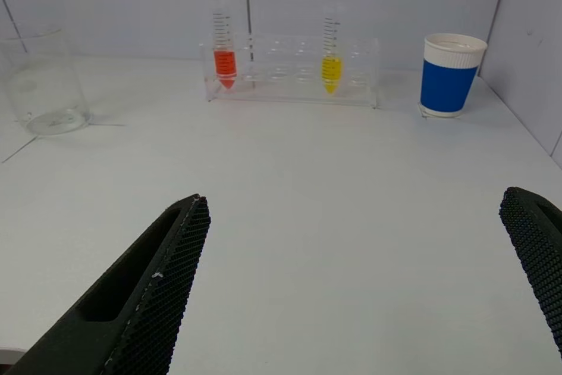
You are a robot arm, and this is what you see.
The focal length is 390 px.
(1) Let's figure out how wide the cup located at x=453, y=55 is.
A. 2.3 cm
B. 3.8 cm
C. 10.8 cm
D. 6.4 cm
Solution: D.
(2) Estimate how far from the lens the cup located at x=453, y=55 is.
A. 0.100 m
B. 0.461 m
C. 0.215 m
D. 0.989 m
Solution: B.
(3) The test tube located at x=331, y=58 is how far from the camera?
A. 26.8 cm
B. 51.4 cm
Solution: B.
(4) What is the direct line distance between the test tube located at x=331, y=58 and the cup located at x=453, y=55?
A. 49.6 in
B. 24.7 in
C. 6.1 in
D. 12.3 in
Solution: C.
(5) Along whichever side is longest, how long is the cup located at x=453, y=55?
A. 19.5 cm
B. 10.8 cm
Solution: B.
